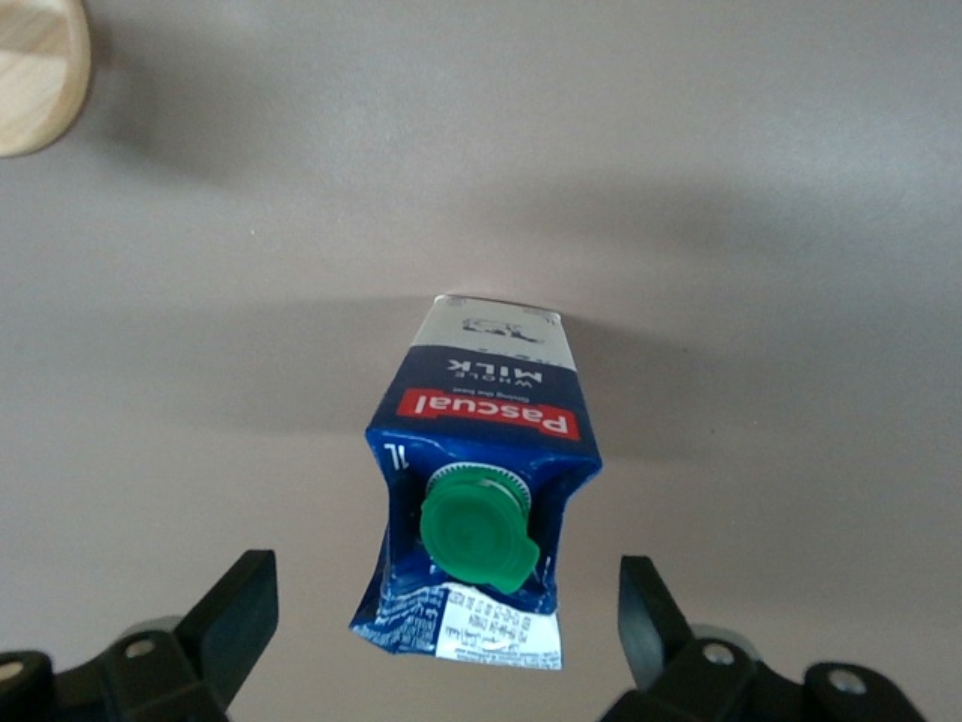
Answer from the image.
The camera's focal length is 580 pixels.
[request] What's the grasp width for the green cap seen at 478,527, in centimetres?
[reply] 3.3
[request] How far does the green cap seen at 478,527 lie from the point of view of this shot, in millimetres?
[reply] 162
